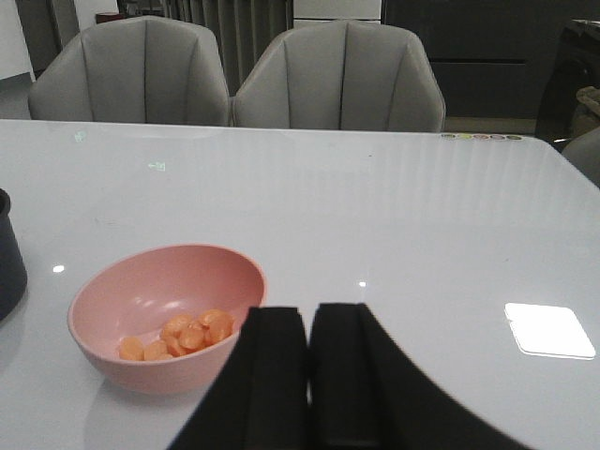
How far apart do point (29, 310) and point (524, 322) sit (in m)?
0.42

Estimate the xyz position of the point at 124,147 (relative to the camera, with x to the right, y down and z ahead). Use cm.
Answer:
(-30.3, -11.5, 77.8)

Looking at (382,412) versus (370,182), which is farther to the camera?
(370,182)

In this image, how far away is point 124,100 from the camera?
1.13m

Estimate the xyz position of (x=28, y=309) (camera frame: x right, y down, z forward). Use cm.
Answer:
(-24.0, 8.2, 40.3)

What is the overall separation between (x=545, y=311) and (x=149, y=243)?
1.287ft

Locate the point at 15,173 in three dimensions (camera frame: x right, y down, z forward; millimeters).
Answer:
(-424, -61, 681)

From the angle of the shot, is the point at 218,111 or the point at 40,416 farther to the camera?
the point at 218,111

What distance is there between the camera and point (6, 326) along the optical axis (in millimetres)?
384

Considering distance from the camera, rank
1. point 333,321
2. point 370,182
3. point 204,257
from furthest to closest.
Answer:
point 370,182, point 204,257, point 333,321

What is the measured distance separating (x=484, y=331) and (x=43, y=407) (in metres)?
0.33

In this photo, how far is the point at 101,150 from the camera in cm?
77.0

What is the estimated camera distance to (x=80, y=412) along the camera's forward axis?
1.011 feet

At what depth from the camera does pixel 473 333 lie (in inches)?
14.61

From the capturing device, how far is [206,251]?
1.279ft

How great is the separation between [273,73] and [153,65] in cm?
30.1

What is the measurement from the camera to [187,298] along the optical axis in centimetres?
38.8

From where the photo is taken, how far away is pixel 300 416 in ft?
0.26

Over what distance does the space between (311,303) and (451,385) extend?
13.3 centimetres

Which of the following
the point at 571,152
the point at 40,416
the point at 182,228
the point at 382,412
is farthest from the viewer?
the point at 571,152

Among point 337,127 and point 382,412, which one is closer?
point 382,412

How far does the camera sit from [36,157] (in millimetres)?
741

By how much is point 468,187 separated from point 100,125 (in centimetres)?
69.2
